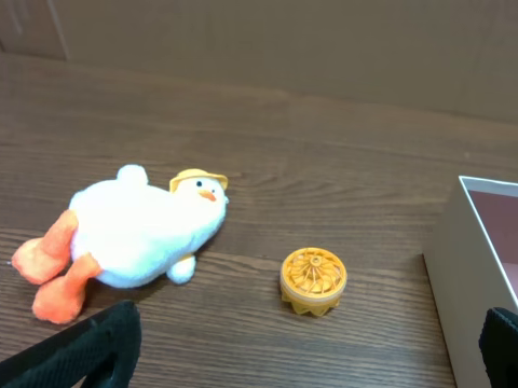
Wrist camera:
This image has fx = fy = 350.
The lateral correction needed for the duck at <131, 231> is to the left.
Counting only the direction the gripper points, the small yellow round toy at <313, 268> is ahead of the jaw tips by fifteen centimetres.
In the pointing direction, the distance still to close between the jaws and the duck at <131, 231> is thirteen centimetres.
